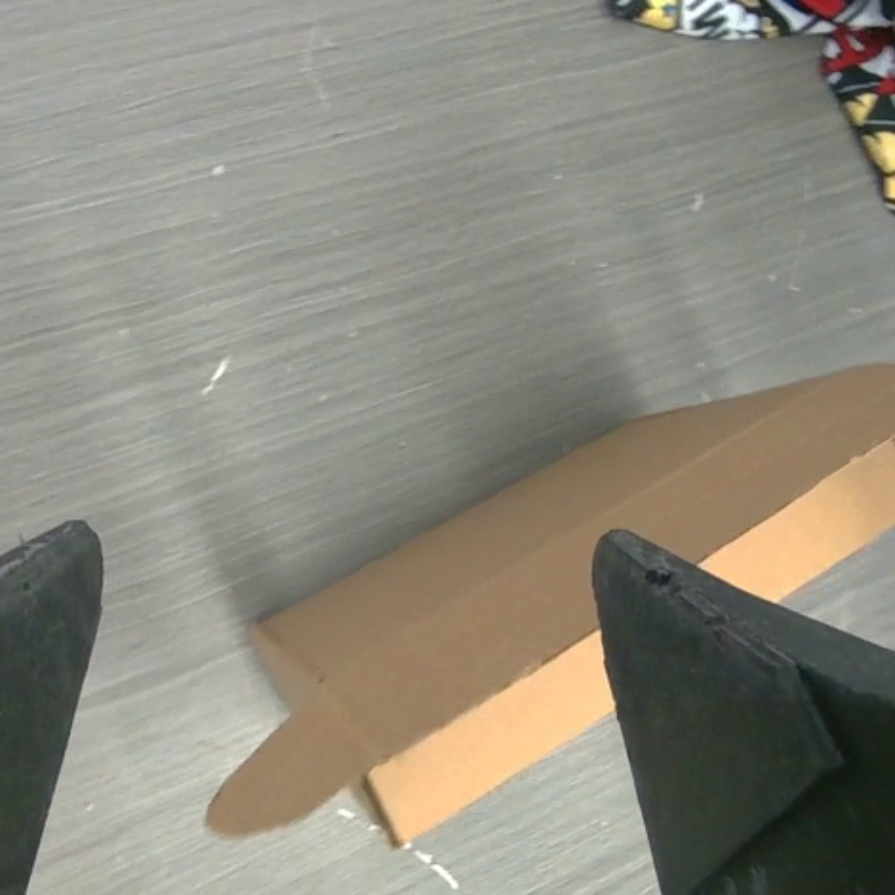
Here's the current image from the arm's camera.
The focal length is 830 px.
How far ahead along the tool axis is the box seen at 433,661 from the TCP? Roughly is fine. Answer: about 3 cm
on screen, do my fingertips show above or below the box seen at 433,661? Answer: above
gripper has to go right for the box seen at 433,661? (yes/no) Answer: yes
